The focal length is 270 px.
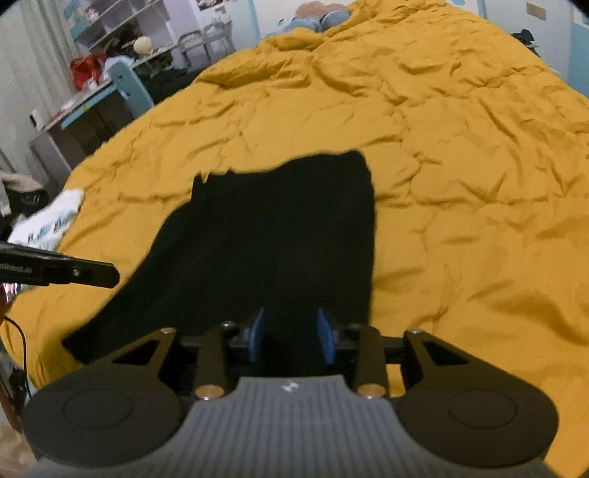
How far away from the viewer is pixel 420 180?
0.334m

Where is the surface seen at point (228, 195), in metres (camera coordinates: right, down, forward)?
(-0.082, -0.069, 0.349)

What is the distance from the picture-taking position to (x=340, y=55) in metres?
0.597

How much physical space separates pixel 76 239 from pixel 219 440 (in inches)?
22.12

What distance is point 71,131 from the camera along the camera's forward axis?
1.814m

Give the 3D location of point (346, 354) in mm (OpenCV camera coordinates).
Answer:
(19, 36, 88)

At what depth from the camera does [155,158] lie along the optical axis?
1.757ft

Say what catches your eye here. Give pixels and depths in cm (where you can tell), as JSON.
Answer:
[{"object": "blue chair", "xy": [126, 85], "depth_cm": 104.5}, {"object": "garment", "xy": [277, 228], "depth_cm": 29.0}, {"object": "white printed cloth", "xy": [48, 225]}]

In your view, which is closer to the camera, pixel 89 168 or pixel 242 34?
pixel 89 168

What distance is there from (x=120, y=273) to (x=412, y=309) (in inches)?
13.97

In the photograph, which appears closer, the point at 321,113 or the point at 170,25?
the point at 321,113

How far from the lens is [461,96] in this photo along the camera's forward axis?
1.404 feet

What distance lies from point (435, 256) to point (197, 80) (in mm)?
1042

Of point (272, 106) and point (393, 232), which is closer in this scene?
point (393, 232)

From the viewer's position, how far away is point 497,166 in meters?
0.305

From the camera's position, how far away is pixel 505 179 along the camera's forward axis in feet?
0.951

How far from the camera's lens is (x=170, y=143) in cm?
57.8

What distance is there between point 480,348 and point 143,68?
95.18 inches
